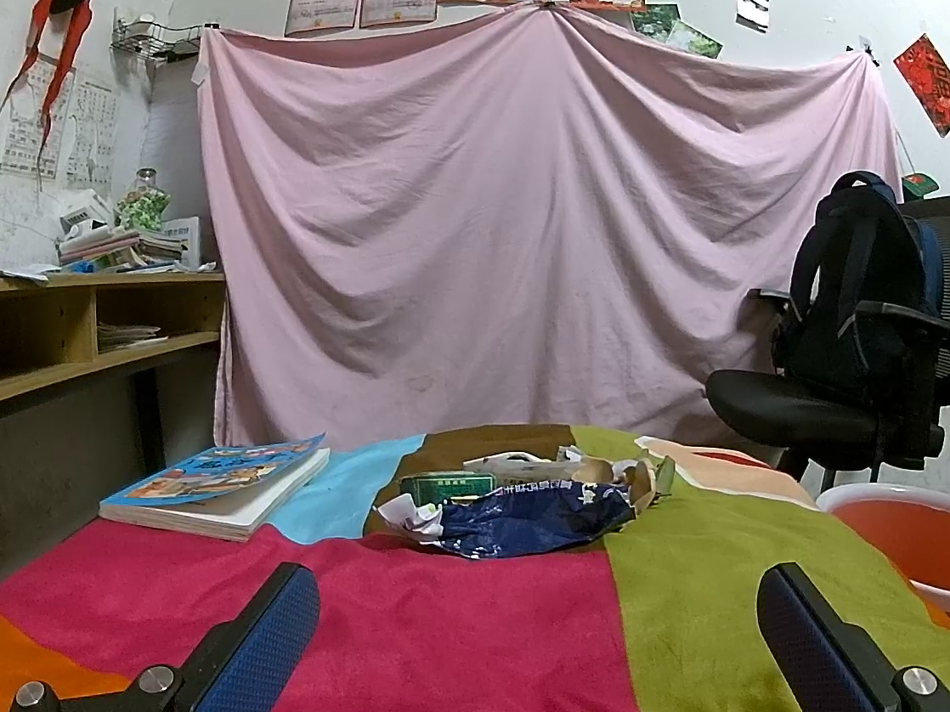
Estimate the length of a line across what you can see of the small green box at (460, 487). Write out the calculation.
Physical size ≈ 6.0 cm
Opposite edges: (398, 491), (495, 486)
Size in the image = √((495 − 398)² + (491 − 486)²) = 97 px
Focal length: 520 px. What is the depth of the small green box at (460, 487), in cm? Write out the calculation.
Depth = focal length × physical size / size in the image = 520 × 6.0 / 97 = 32.2 cm
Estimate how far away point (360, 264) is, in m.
1.079
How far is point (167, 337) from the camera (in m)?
0.860
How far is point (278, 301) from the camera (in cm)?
106.2
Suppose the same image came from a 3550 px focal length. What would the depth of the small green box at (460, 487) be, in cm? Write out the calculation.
Depth = focal length × physical size / size in the image = 3550 × 6.0 / 97 = 219.6 cm
